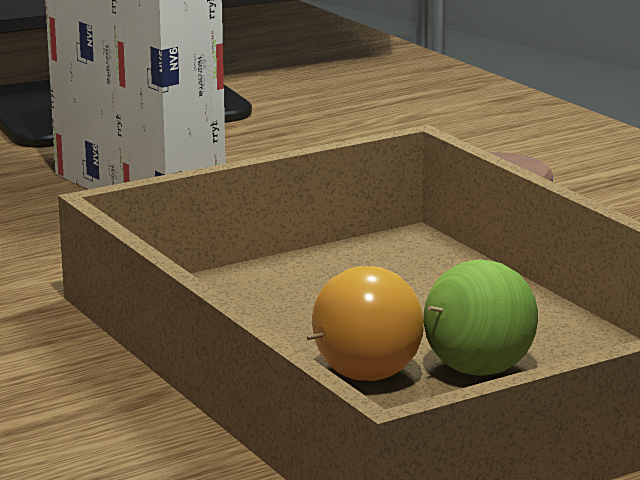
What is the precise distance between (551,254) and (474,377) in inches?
6.09

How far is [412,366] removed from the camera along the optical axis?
3.859 feet

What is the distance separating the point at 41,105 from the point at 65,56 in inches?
8.29

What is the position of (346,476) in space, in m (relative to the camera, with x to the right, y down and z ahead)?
(0.014, 0.124, 0.982)

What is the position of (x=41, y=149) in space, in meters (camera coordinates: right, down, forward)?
(-0.237, -0.077, 1.594)

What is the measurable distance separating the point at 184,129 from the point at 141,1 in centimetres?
10.1

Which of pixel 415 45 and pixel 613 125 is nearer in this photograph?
pixel 613 125

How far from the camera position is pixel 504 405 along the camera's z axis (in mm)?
983

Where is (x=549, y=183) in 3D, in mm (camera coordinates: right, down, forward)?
(157, -39, 1281)

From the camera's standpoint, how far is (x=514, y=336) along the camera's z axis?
3.702ft

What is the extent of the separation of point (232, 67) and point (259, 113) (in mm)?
155

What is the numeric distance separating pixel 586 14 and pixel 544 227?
3420 millimetres

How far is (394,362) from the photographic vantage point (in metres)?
1.13

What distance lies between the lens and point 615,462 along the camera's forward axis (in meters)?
1.04

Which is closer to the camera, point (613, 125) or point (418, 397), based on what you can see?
point (418, 397)

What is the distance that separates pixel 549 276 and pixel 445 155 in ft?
0.45

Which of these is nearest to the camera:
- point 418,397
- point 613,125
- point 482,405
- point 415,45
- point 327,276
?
point 482,405

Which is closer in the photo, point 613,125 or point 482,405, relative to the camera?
point 482,405

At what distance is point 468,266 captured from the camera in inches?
45.03

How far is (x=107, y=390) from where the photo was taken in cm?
115.3

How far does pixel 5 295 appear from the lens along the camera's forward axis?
50.97 inches

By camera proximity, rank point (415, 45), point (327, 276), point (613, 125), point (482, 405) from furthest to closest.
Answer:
point (415, 45) > point (613, 125) > point (327, 276) > point (482, 405)

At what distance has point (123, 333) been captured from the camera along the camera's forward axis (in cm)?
120.9
